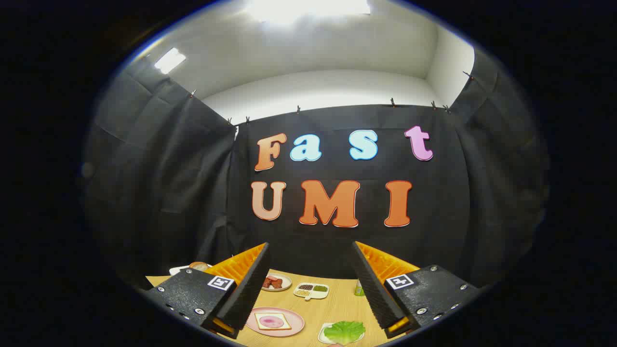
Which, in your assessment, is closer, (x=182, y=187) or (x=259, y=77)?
(x=182, y=187)

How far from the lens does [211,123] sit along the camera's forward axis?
1.129 meters

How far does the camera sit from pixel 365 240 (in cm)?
82.5

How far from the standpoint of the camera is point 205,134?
108.7 centimetres

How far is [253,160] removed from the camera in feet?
4.170

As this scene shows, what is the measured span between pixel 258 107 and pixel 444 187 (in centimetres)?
244.5

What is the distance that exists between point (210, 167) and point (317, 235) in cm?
104.8

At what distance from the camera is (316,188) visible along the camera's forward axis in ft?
3.261

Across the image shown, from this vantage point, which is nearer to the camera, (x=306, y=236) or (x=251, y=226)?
(x=306, y=236)

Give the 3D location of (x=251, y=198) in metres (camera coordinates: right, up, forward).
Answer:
(-0.490, -0.175, 1.193)

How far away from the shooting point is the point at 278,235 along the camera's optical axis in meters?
1.021

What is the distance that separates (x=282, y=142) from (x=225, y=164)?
0.596m

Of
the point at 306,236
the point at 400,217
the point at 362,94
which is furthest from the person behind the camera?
the point at 362,94

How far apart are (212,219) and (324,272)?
0.976 metres

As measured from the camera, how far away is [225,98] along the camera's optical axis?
2.331 m

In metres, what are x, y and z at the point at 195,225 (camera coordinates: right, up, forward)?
(-0.900, -0.403, 0.927)

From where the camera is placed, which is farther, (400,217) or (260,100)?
(260,100)

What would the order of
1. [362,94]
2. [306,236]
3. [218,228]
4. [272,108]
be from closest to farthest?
[306,236], [218,228], [362,94], [272,108]

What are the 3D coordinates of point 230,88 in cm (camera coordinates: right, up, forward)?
(-168.6, 213.0, 238.7)

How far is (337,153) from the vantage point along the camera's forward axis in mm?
1020

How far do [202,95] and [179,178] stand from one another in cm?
288.4

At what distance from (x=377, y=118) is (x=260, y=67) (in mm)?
2263

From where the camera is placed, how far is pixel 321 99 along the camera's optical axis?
1.829 meters
